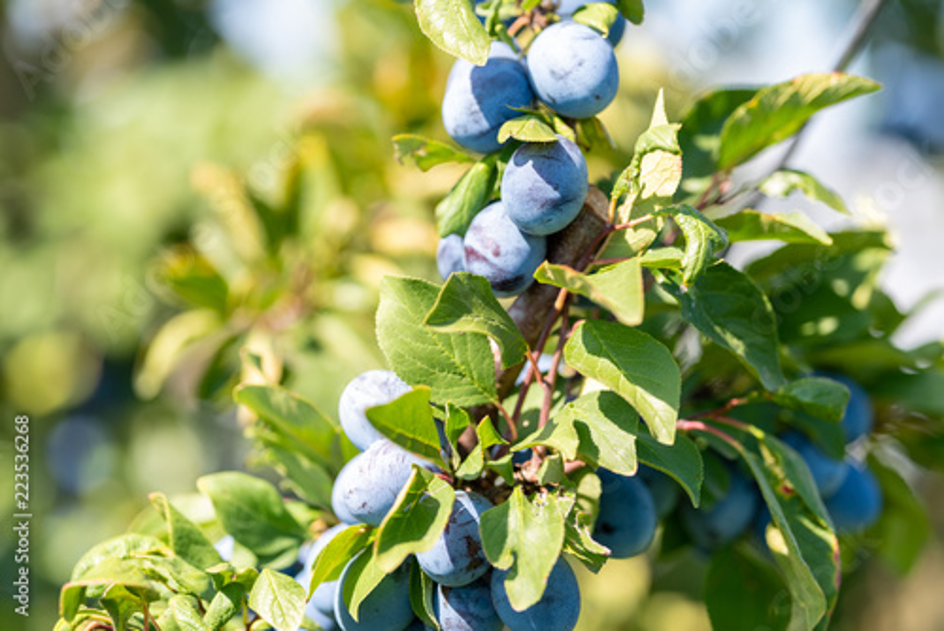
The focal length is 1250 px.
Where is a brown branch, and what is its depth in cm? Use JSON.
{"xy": [548, 297], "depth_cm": 39.3}
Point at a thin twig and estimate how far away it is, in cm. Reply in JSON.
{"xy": [556, 363], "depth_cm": 38.5}
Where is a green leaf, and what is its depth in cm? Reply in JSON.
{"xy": [646, 186], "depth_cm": 36.7}
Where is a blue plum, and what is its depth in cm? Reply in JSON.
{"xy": [484, 99], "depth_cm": 38.0}
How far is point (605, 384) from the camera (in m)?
0.35
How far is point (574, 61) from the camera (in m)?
0.37
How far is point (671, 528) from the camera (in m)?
0.50
